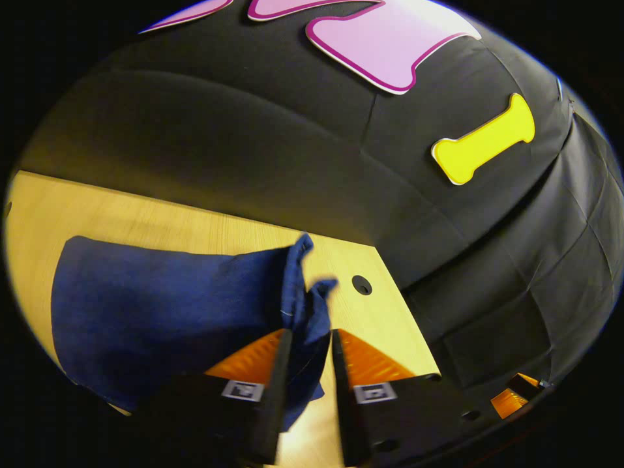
how about the surface at 426,140, is it farther than 10 centimetres from the camera
Return JSON.
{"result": true}
distance camera the surface at 385,163
(in cm) Return JSON.
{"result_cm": 28.4}
Give the depth of the surface at 418,135 relative to the camera. (in cm) Return JSON.
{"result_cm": 24.7}
Distance from the surface at 418,135 to the surface at 426,140? (in cm) Return JSON.
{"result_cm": 2.0}
Please report the distance between the lens and the surface at 349,171. (in cm) Return JSON.
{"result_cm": 28.8}
Length of the straight line joining the surface at 385,163 and the surface at 291,131? (in cm) Return JSON.
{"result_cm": 14.9}
Is the surface at 341,111 more distant from the camera than 10 centimetres? Return JSON.
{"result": true}
depth from camera for the surface at 291,131
(in cm) Return JSON.
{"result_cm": 22.0}
